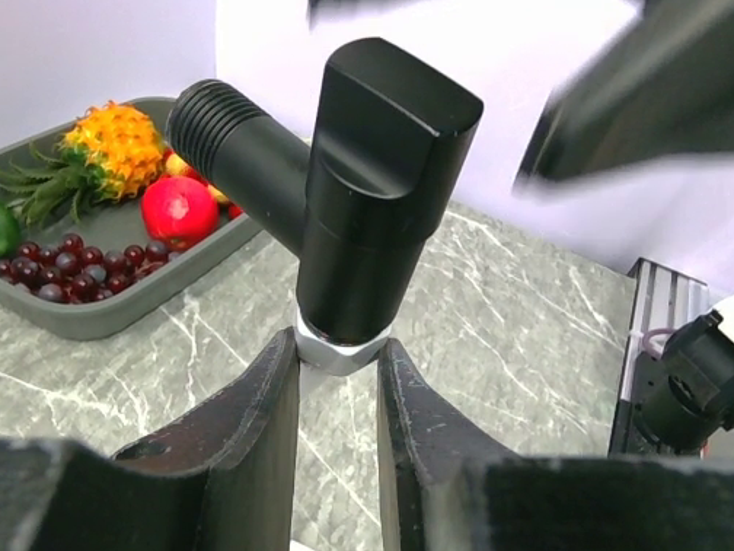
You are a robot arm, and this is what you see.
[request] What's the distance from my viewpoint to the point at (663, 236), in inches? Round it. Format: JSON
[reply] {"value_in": 30}
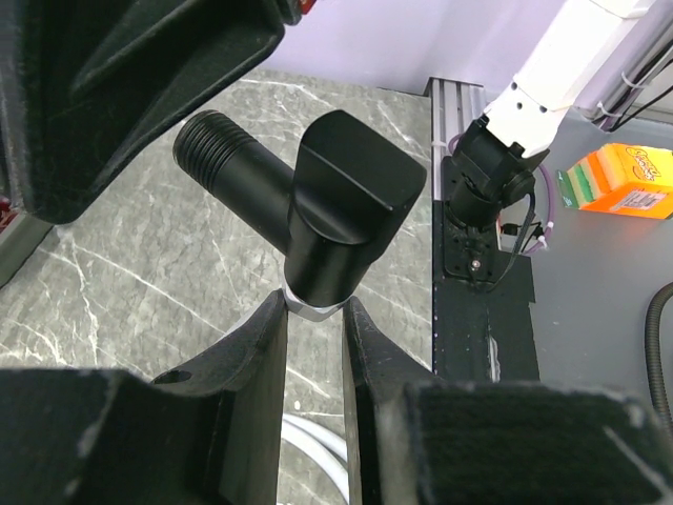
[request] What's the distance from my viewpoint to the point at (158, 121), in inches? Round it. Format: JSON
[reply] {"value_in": 4}
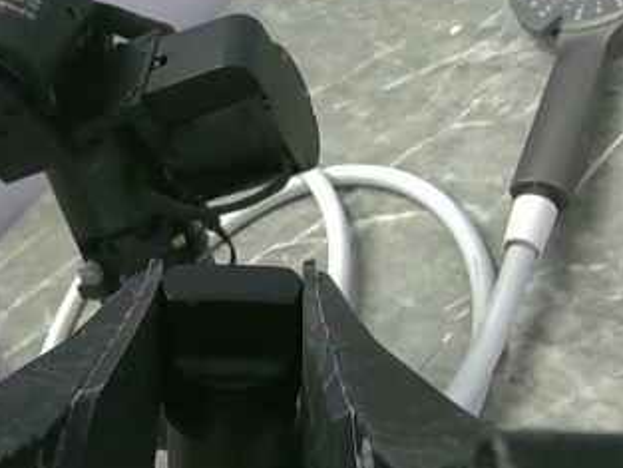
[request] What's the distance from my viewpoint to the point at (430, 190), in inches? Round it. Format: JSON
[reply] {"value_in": 19}
